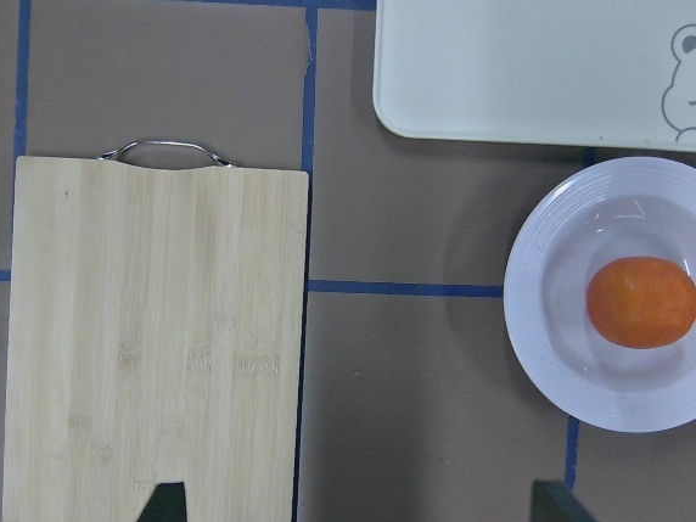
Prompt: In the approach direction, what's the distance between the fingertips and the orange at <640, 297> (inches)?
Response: Roughly 10 inches.

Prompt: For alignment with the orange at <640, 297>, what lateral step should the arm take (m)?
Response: 0.23 meters right, roughly.

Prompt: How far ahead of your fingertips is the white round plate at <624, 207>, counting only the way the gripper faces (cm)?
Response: 31 centimeters.

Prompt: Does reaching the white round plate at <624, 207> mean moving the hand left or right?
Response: That's right.

